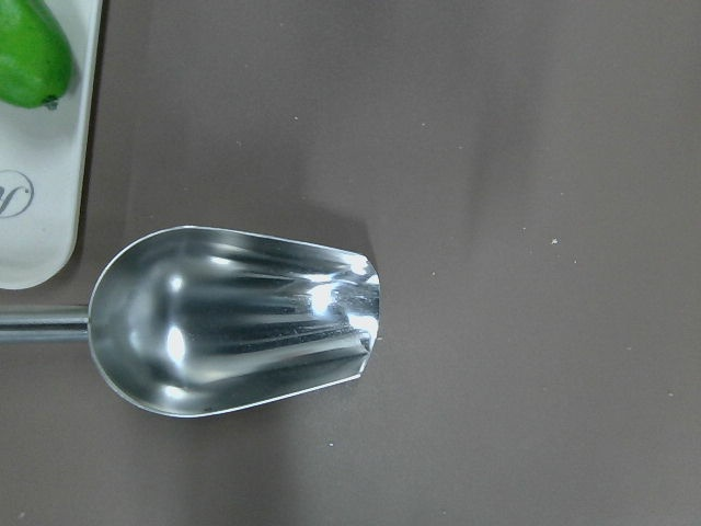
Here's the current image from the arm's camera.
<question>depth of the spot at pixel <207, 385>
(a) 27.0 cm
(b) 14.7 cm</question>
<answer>(a)</answer>
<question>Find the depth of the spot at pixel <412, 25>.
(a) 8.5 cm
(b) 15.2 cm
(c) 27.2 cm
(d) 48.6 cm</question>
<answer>(c)</answer>
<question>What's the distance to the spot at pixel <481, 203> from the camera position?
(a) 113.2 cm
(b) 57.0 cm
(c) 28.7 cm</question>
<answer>(c)</answer>
